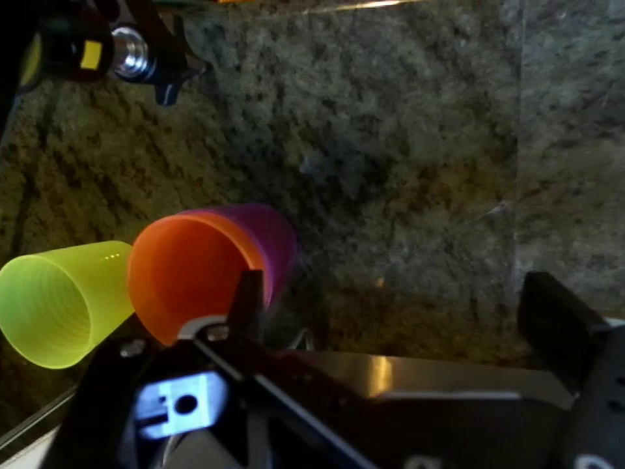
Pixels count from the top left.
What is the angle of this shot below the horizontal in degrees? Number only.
70
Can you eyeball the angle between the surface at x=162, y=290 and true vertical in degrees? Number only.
11
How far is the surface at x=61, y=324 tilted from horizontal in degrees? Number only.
82
